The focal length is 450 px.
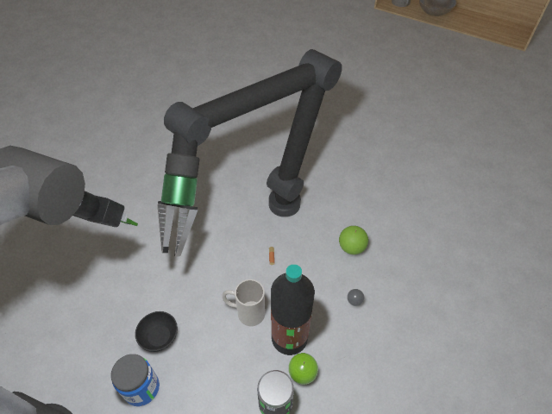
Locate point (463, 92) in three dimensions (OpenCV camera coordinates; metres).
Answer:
(0.697, -0.425, 1.666)

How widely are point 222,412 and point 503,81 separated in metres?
1.537

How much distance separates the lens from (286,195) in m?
1.217

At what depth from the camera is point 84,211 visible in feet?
2.652

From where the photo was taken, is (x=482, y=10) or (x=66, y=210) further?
(x=482, y=10)

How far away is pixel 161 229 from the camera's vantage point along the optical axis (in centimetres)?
101.5

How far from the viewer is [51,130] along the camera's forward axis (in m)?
1.531

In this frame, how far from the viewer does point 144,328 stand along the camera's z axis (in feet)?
3.527

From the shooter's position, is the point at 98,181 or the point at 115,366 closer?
the point at 115,366

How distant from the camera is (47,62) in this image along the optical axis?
1779 millimetres

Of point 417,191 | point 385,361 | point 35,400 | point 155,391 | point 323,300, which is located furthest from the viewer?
point 417,191

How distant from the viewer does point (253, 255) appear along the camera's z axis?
1.220m

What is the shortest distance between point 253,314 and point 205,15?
148.8 cm

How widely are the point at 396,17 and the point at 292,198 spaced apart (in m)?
1.214

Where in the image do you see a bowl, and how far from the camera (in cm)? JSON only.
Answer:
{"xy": [156, 331], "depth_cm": 108.0}

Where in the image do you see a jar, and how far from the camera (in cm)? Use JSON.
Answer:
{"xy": [134, 379], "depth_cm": 90.2}

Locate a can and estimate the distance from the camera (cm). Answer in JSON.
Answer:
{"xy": [275, 392], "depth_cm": 89.1}

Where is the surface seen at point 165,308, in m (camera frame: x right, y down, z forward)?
(-0.278, 0.254, 1.123)

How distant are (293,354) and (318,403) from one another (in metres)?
0.119

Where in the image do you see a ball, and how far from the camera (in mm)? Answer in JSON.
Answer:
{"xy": [355, 297], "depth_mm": 1098}

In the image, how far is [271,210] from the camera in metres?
1.306
